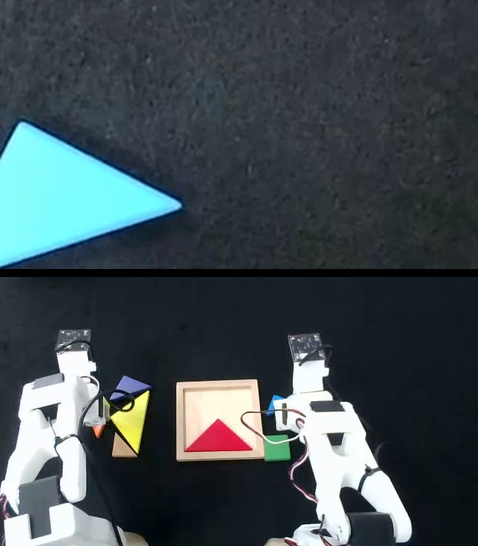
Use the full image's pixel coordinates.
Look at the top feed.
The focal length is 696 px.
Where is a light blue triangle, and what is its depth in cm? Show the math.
Pixel: (50, 217)
Opposite edges: (21, 122), (62, 248)
Span in pixels = sqrt((62 - 21)^2 + (248 - 122)^2) = 133 px
Actual span ≈ 2.5 cm
Depth = focal length * actual span / span in pixels = 696 * 2.5 / 133 = 13.1 cm
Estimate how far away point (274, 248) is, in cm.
13.9
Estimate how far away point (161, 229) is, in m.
0.138
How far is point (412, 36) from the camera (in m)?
0.137
